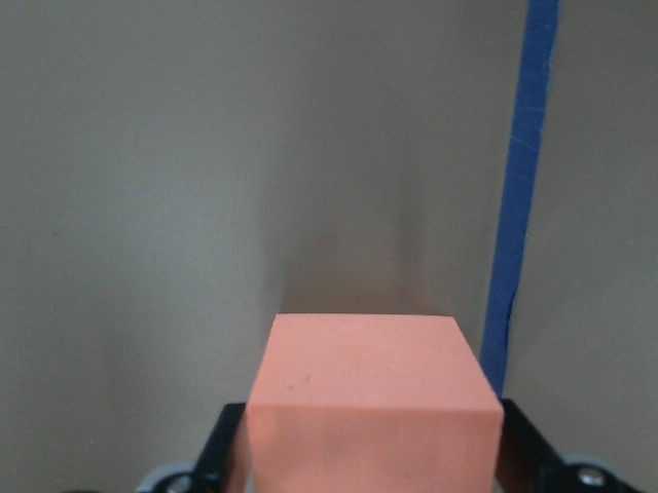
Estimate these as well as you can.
1. Fingertips to the orange block, what's the distance?
~2.1 inches
